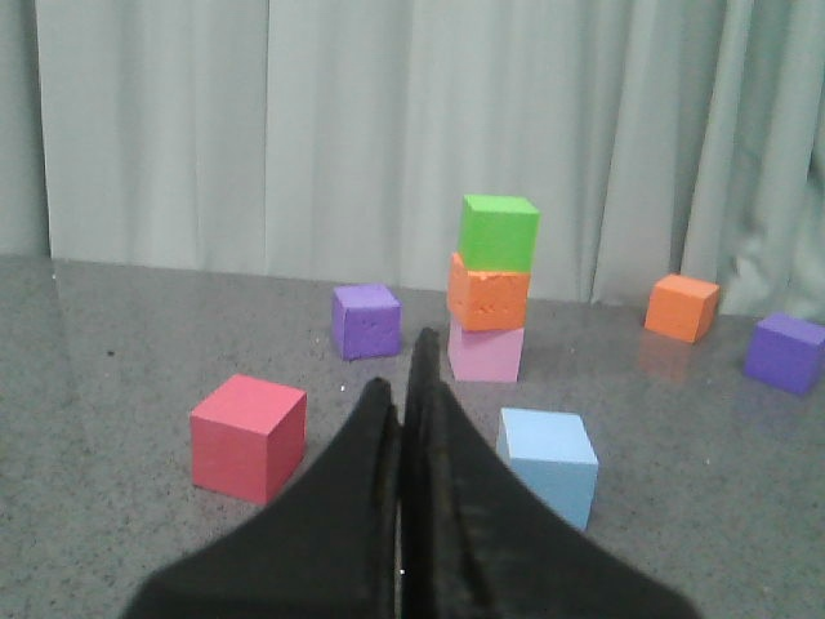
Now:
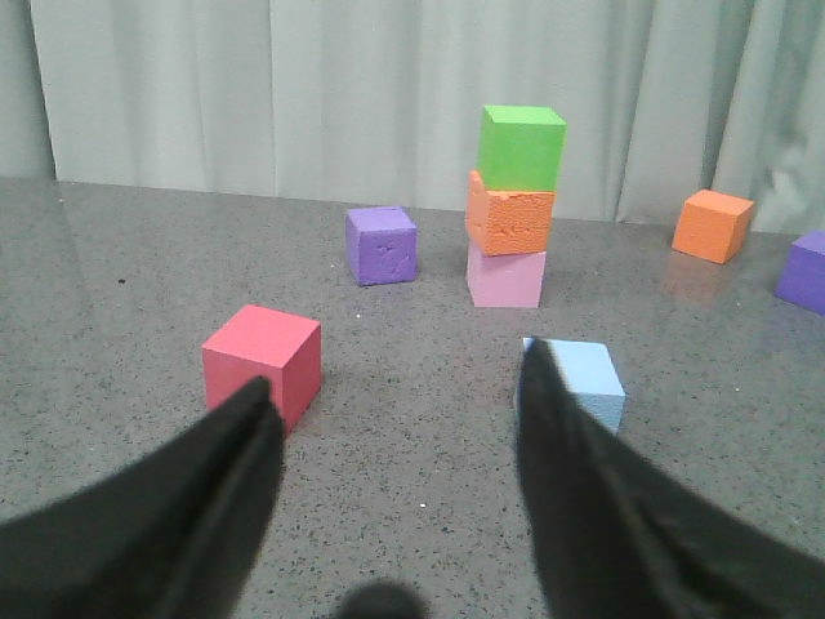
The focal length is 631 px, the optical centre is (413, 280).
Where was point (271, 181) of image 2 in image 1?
[261, 260]
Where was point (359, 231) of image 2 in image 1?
[344, 308]
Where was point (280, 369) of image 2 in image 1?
[265, 436]
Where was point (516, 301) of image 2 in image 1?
[495, 375]
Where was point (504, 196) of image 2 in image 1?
[483, 277]
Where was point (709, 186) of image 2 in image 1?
[678, 271]
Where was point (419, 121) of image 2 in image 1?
[404, 207]
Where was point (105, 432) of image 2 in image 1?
[88, 498]
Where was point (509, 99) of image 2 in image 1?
[488, 188]
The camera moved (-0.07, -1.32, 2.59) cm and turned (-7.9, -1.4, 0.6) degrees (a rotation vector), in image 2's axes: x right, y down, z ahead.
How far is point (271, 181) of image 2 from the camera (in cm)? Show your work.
In image 1: (261, 260)
Lens distortion: small
Corrected for the turn = (261, 260) rotated by (7.9, 1.4, -0.6) degrees = (275, 174)
Disparity in y = 174 − 181 = -7 px, too small to triangulate
Depth ≈ 82.6 cm
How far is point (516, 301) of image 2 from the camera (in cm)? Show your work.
In image 1: (495, 375)
Lens distortion: small
Corrected for the turn = (495, 375) rotated by (7.9, 1.4, -0.6) degrees = (510, 287)
Disparity in y = 287 − 301 = -14 px
Pixels from centre = 287 − 280 = 7 px
Depth = (focal length × move down − pixels from centre × move ahead) ÷ disparity = (631 × (-1.32) − 7 × 2.59) ÷ (-14) = (-832.92 − 18.13) ÷ (-14) = -851.05 ÷ (-14) = 60.8 cm
